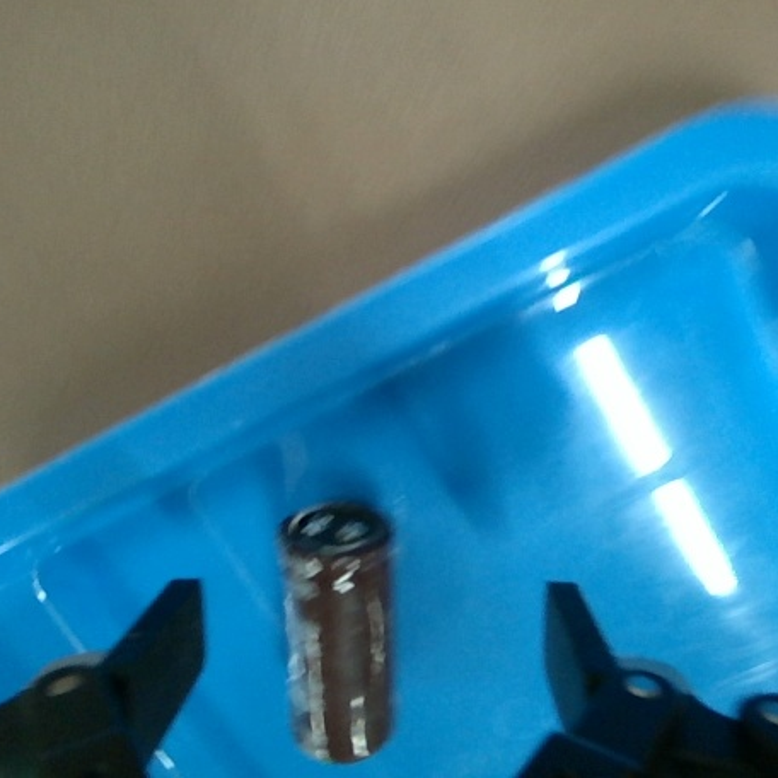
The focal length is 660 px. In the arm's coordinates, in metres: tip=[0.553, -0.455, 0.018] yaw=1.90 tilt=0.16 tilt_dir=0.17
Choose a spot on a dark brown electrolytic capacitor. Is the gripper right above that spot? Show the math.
Dark brown electrolytic capacitor: pixel (338, 642)
Spot straight below the gripper: (375, 614)
Error right in the image ≈ -0.010 m
Error up in the image ≈ -0.006 m
Image right, in the arm's axes = (cos(yaw), sin(yaw)) = (cos(1.90), sin(1.90)) = (-0.323, 0.946)
Image up, in the arm's axes = (-sin(yaw), cos(yaw)) = (-0.946, -0.323)
Move = error right × image right + error up × image up = -0.010 × (-0.323, 0.946) + (-0.006) × (-0.946, -0.323) = (0.009, -0.008) m
Target = tip + move = (0.553, -0.455) + (0.009, -0.008) = (0.562, -0.463) m
Distance to move = √(0.009² + (-0.008)²) = 0.012 m
Lined up (within 0.02 m)? 0.012 < 0.02, so yes
